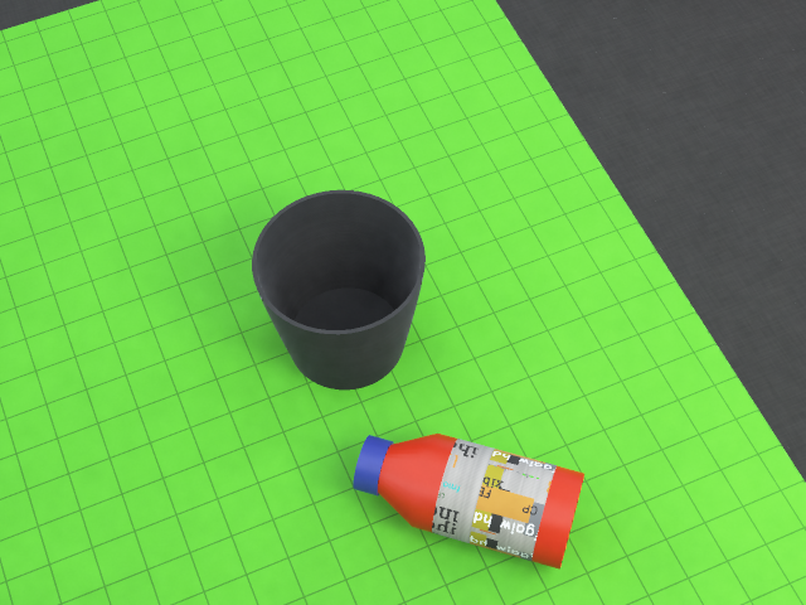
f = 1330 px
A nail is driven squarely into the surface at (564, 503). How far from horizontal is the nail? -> 84 degrees.
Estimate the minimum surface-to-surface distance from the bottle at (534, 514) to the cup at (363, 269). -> 4.0 centimeters.
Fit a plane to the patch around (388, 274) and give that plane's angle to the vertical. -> 9 degrees.
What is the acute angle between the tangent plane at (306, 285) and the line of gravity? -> 9 degrees.
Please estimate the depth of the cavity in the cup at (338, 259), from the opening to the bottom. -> 7.9 centimeters.
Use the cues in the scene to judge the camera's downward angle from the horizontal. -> 58 degrees.
